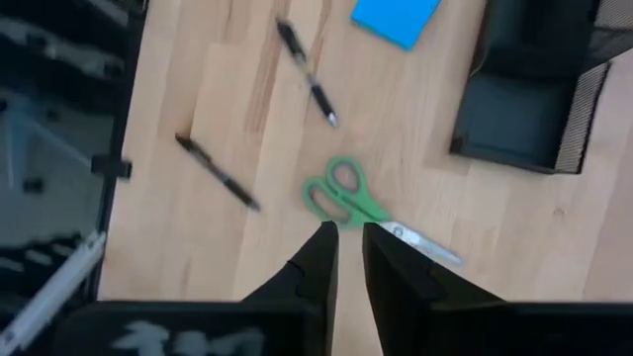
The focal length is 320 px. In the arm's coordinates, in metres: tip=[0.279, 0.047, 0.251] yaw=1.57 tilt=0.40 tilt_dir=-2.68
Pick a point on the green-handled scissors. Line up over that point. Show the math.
Green-handled scissors: pixel (346, 196)
Spot straight below the gripper: (369, 195)
Gap right in the picture ≈ -0.025 m
Gap up in the picture ≈ 0.000 m
Picture right, in the arm's axes = (cos(yaw), sin(yaw)) = (cos(1.57), sin(1.57)) = (0.001, 1.000)
Picture up, in the arm's axes = (-sin(yaw), cos(yaw)) = (-1.000, 0.001)
Move = gap right * picture right + gap up * picture up = -0.025 * (0.001, 1.000) + 0.000 * (-1.000, 0.001) = (0.000, -0.025) m
Goal = tip + move = (0.279, 0.047) + (0.000, -0.025) = (0.279, 0.022) m
Distance to move = sqrt(0.000^2 + (-0.025)^2) = 0.025 m
Lined up to begin with (within 0.02 m)? 0.025 >= 0.02, so no
